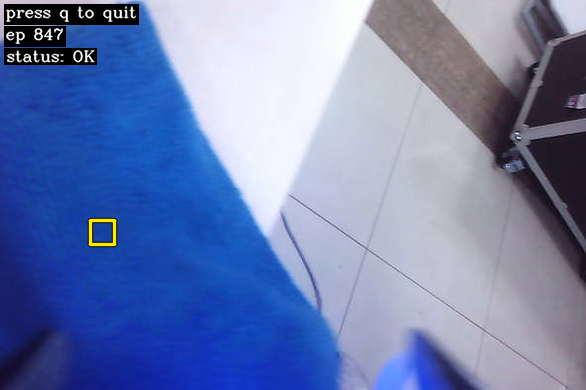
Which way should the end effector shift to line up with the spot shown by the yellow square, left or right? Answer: Left.
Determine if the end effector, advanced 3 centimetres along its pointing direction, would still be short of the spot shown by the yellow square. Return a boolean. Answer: true
